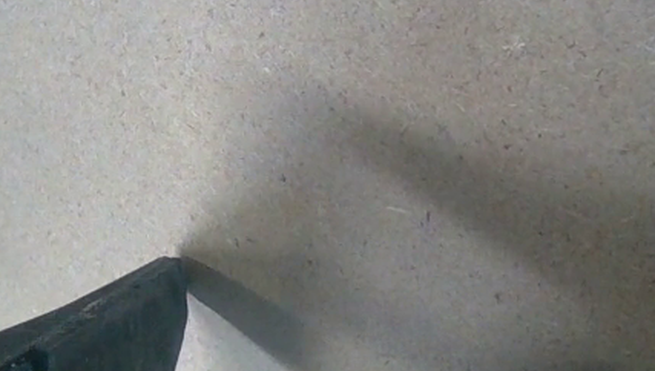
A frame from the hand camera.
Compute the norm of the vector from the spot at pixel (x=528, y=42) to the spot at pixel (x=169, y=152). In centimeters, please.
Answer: Estimated: 8.1 centimeters.
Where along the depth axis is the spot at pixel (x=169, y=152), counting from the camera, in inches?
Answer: I'd estimate 5.6 inches.
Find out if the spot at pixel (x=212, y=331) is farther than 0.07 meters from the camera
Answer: Yes.
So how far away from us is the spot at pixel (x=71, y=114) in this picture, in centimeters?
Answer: I'd say 15.7 centimeters.
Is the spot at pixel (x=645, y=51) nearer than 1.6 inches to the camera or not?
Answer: No.
